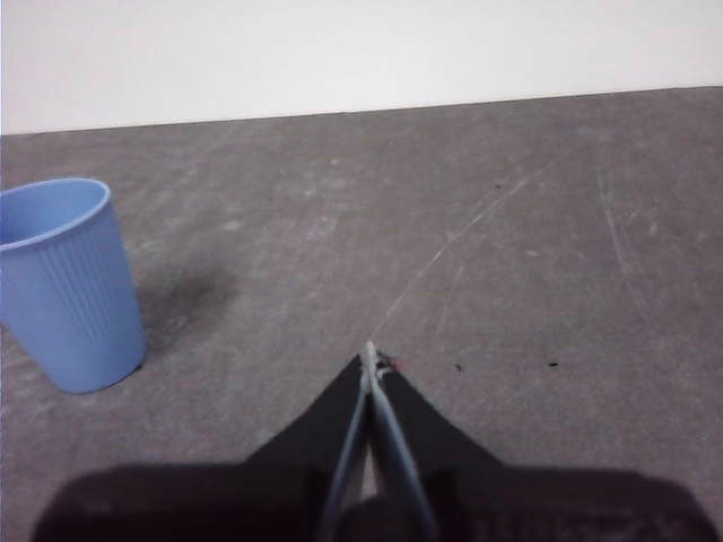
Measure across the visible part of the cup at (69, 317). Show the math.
Real span: about 12.4 cm
Endpoints: (40, 182), (86, 392)
Apparent span = sqrt((86 - 40)^2 + (392 - 182)^2) = 215 px
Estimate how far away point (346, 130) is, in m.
0.663
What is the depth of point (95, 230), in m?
0.255
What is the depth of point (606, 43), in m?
0.656
